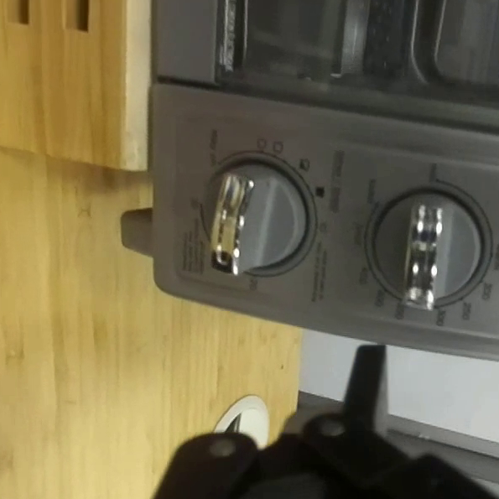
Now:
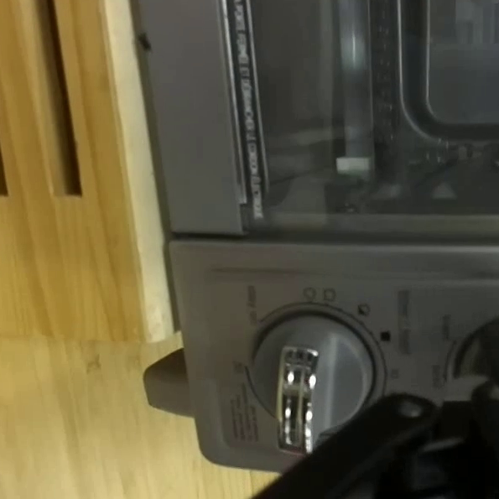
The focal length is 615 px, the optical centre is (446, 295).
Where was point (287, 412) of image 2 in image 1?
[224, 235]
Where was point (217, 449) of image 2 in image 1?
[168, 279]
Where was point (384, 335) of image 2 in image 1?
[319, 190]
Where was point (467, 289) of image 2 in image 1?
[394, 159]
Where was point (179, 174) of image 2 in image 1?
[169, 23]
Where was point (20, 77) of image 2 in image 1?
out of view
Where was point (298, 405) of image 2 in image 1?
[234, 230]
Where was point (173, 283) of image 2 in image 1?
[152, 121]
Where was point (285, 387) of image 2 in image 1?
[226, 213]
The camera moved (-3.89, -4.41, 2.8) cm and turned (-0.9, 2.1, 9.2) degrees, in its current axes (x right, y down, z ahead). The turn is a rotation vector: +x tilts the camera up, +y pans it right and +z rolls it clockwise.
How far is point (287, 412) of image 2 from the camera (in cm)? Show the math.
Match in image 1: (224, 235)
Lens distortion: small
Corrected for the turn = (224, 235) rotated by (0.9, -2.1, -9.2) degrees = (190, 263)
Parallax in y = 263 − 412 = -149 px
Pixels from centre = 263 − 295 = -32 px
Depth = (focal length × move down − pixels from centre × move ahead) / parallax = (615 × (-4.41) − (-32) × 2.8) / (-149) = (-2712.15 − (-89.6)) / (-149) = -2622.55 / (-149) = 17.6 cm
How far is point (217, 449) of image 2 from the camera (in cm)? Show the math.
Match in image 1: (168, 279)
Lens distortion: small
Corrected for the turn = (168, 279) rotated by (0.9, -2.1, -9.2) degrees = (141, 316)
Parallax in y = 316 − 449 = -133 px
Pixels from centre = 316 − 295 = 21 px
Depth = (focal length × move down − pixels from centre × move ahead) / parallax = (615 × (-4.41) − 21 × 2.8) / (-133) = (-2712.15 − 58.8) / (-133) = -2770.95 / (-133) = 20.8 cm
